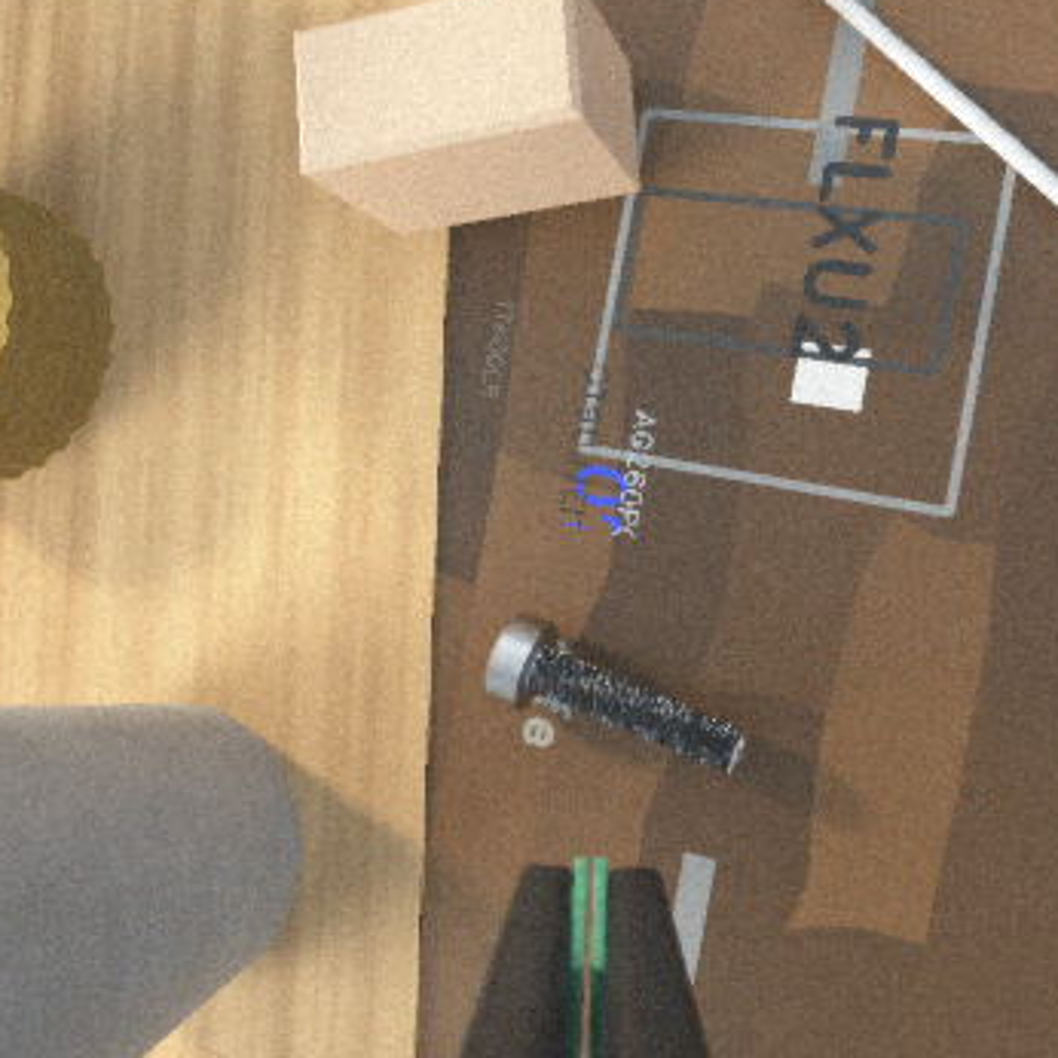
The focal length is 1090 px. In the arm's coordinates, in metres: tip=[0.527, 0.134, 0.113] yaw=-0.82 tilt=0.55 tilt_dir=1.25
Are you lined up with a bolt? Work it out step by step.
Bolt: pixel (603, 695)
Spot straight below the gripper: (699, 794)
Gap right in the image ~ -0.013 m
Gap up in the image ~ 0.017 m
Image right, in the arm's axes = (cos(yaw), sin(yaw)) = (cos(-0.82), sin(-0.82)) = (0.682, -0.731)
Image up, in the arm's axes = (-sin(yaw), cos(yaw)) = (0.731, 0.682)
Move = gap right * image right + gap up * image up = -0.013 * (0.682, -0.731) + 0.017 * (0.731, 0.682) = (0.004, 0.021) m
Goal = tip + move = (0.527, 0.134) + (0.004, 0.021) = (0.531, 0.155) m
Distance to move = sqrt(0.004**2 + 0.021**2) = 0.021 m
Lined up (within 0.02 m)? 0.021 >= 0.02, so no
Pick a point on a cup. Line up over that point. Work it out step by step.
Cup: pixel (44, 876)
Spot straight below the gripper: (699, 794)
Gap right in the image ~ -0.068 m
Gap up in the image ~ -0.002 m
Image right, in the arm's axes = (cos(yaw), sin(yaw)) = (cos(-0.82), sin(-0.82)) = (0.682, -0.731)
Image up, in the arm's axes = (-sin(yaw), cos(yaw)) = (0.731, 0.682)
Move = gap right * image right + gap up * image up = -0.068 * (0.682, -0.731) + (-0.002) * (0.731, 0.682) = (-0.048, 0.048) m
Goal = tip + move = (0.527, 0.134) + (-0.048, 0.048) = (0.479, 0.182) m
Distance to move = sqrt((-0.048)**2 + 0.048**2) = 0.068 m
Already lined up (within 0.02 m)? 0.068 >= 0.02, so no
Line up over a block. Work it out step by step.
Block: pixel (469, 105)
Spot straight below the gripper: (699, 794)
Gap right in the image ~ -0.029 m
Gap up in the image ~ 0.102 m
Image right, in the arm's axes = (cos(yaw), sin(yaw)) = (cos(-0.82), sin(-0.82)) = (0.682, -0.731)
Image up, in the arm's axes = (-sin(yaw), cos(yaw)) = (0.731, 0.682)
Move = gap right * image right + gap up * image up = -0.029 * (0.682, -0.731) + 0.102 * (0.731, 0.682) = (0.055, 0.091) m
Goal = tip + move = (0.527, 0.134) + (0.055, 0.091) = (0.582, 0.225) m
Distance to move = sqrt(0.055**2 + 0.091**2) = 0.106 m
Already lined up (within 0.02 m)? 0.106 >= 0.02, so no
